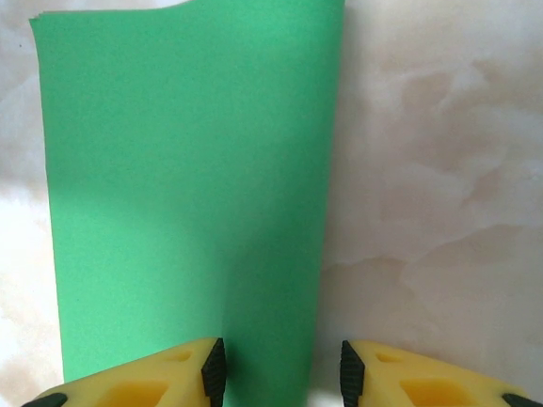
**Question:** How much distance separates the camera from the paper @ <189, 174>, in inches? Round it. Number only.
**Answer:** 4

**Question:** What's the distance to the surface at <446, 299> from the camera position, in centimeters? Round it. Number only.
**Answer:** 8

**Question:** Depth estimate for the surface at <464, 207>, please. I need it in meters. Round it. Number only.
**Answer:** 0.08

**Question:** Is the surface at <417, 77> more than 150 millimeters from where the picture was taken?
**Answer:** No.

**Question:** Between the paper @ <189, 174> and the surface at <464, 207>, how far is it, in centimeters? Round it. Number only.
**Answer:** 7

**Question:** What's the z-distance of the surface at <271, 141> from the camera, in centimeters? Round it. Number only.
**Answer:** 9

